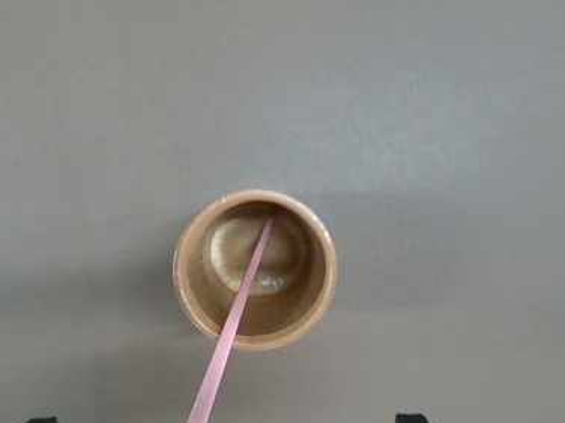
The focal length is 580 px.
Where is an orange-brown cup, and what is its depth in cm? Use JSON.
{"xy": [218, 267], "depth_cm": 39.8}
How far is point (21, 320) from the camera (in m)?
0.416
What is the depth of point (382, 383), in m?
0.416
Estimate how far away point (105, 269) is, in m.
0.414
